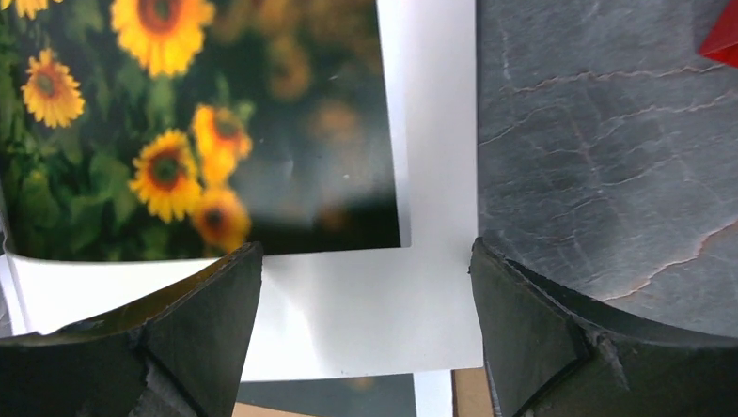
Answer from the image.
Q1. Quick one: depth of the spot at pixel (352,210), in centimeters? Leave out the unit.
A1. 16.6

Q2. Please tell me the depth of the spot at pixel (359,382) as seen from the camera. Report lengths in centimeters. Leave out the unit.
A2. 18.3

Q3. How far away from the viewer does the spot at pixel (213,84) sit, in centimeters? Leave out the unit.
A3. 17.7

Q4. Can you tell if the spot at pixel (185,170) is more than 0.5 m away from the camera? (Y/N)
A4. N.

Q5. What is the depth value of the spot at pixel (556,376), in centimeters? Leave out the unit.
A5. 8.0

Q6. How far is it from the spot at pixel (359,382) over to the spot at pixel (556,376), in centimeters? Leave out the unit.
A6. 11.9

